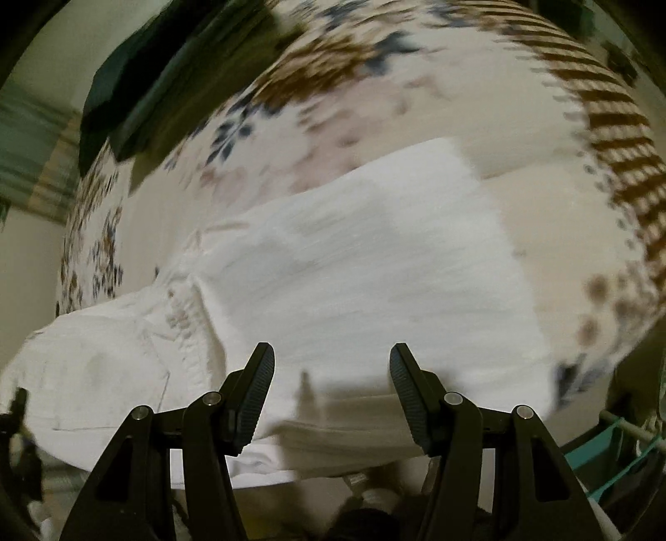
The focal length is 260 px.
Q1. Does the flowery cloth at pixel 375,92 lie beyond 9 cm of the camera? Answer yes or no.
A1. yes

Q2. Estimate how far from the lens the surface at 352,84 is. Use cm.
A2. The depth is 19.3 cm.

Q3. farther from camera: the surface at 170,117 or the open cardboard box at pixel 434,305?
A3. I can't find the open cardboard box in this picture.

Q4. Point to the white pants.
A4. 366,275

